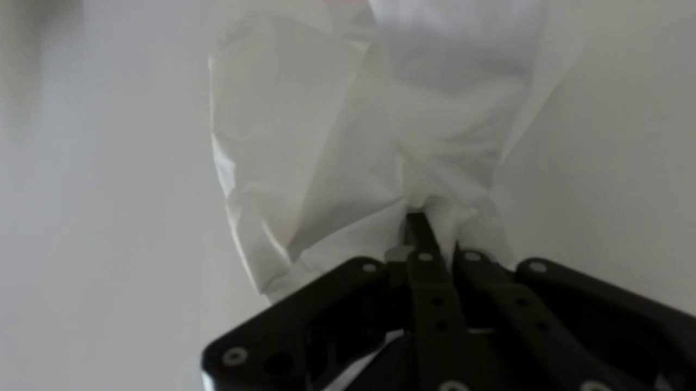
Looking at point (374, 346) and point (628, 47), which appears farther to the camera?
point (628, 47)

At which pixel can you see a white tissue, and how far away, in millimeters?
(348,130), 171 millimeters

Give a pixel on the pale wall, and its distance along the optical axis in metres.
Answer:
[603,180], 0.148 metres

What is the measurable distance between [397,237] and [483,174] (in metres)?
0.043

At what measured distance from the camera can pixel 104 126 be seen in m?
0.285

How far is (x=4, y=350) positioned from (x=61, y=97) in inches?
8.80

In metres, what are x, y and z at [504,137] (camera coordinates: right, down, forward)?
(0.061, -0.024, 0.159)

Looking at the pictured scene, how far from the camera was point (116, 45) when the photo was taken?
0.279 meters

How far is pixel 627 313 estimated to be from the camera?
99 millimetres

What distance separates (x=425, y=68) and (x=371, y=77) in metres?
0.023

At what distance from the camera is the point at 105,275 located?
28.4cm

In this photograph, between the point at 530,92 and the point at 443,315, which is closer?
the point at 443,315

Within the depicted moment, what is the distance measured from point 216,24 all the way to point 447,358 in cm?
23.2

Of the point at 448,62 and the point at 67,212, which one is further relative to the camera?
the point at 67,212

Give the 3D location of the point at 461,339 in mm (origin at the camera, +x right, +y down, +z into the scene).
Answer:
(23, 30, 83)

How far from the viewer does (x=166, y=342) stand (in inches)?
10.06

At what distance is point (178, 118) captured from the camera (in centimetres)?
25.2

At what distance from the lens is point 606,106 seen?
0.486ft

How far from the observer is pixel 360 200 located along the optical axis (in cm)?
16.7
